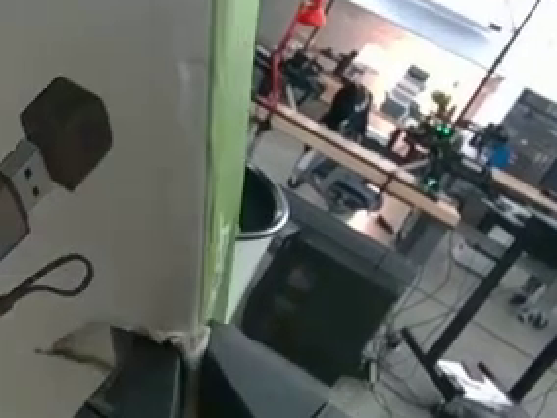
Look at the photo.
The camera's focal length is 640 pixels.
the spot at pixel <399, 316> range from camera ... 3263 mm.
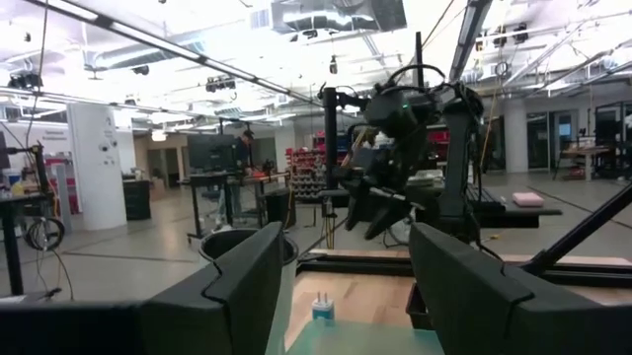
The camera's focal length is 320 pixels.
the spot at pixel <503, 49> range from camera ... 4297 mm.
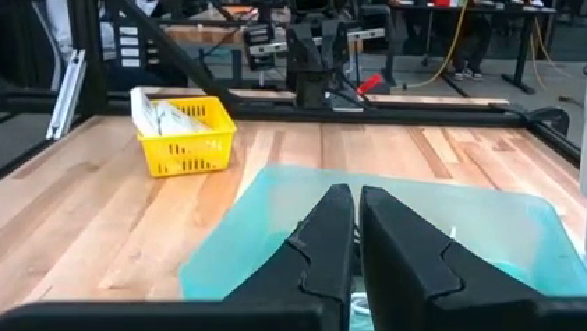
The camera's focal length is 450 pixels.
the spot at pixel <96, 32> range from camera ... 716 mm.
